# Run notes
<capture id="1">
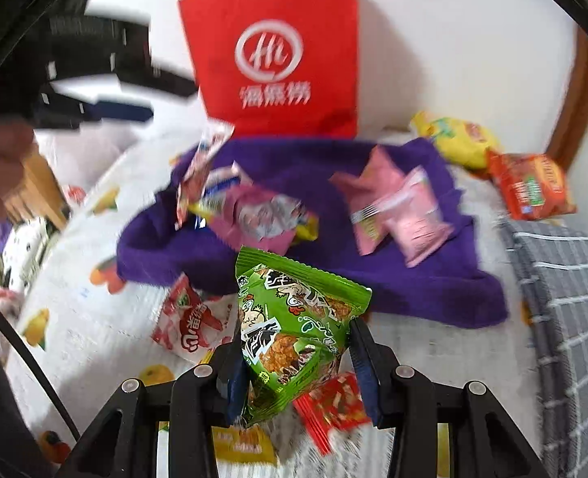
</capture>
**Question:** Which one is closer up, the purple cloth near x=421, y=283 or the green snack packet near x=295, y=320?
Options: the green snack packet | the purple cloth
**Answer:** the green snack packet

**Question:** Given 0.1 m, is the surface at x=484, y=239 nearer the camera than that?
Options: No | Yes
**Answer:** No

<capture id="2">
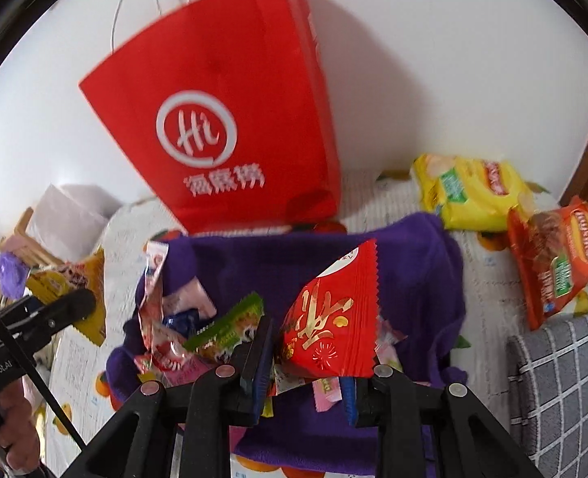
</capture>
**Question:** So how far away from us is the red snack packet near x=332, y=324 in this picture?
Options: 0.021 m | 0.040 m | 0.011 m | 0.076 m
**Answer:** 0.076 m

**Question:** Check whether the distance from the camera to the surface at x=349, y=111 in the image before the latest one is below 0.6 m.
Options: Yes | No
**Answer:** Yes

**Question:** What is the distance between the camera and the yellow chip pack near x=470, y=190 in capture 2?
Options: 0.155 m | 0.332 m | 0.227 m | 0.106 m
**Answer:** 0.227 m

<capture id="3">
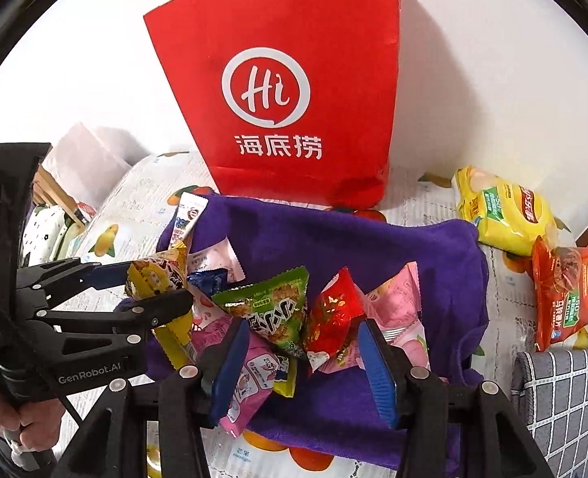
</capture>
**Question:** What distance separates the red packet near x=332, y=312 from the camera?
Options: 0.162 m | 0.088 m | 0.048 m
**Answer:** 0.162 m

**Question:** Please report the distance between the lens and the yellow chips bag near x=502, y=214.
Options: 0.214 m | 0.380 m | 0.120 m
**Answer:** 0.214 m

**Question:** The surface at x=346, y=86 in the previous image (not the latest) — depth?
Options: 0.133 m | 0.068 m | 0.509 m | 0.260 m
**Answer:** 0.260 m

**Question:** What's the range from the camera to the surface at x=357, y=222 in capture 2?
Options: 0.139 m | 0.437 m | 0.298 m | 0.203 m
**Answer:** 0.298 m

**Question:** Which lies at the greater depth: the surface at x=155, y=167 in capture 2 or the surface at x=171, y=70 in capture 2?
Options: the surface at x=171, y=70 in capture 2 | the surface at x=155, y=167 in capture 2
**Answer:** the surface at x=155, y=167 in capture 2

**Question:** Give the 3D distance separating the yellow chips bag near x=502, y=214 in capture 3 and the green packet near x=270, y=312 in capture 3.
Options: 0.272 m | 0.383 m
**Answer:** 0.272 m

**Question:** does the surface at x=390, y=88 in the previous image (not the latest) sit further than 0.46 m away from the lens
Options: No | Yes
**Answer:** No

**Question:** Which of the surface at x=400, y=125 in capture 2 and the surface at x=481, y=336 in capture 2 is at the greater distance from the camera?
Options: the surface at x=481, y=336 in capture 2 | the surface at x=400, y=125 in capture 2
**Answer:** the surface at x=400, y=125 in capture 2

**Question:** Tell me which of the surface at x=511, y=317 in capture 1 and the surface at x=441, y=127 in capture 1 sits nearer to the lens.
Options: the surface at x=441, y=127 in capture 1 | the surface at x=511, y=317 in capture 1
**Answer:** the surface at x=511, y=317 in capture 1

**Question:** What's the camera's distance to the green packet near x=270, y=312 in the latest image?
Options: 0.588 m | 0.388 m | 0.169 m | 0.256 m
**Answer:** 0.169 m

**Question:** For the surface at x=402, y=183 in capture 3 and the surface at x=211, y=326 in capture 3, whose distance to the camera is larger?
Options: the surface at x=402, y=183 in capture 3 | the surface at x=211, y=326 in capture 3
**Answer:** the surface at x=402, y=183 in capture 3

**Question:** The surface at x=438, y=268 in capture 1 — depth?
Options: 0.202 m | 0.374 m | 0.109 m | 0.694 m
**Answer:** 0.202 m

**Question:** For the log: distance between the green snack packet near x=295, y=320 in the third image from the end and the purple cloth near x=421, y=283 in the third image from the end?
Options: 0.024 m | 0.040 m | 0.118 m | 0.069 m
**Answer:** 0.118 m

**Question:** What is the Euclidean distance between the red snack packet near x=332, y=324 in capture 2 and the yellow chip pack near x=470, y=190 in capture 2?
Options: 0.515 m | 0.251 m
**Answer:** 0.251 m

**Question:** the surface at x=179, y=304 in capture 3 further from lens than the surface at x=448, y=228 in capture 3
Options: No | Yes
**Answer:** No

